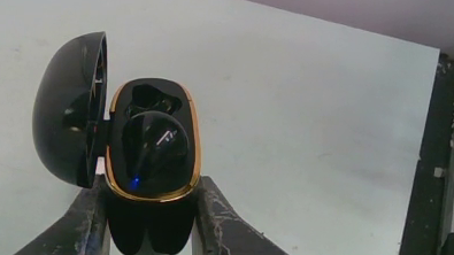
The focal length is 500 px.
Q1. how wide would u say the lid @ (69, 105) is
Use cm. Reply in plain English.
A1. I'd put it at 1.6 centimeters.

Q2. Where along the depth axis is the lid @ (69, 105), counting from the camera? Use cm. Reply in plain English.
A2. 10.9 centimeters.

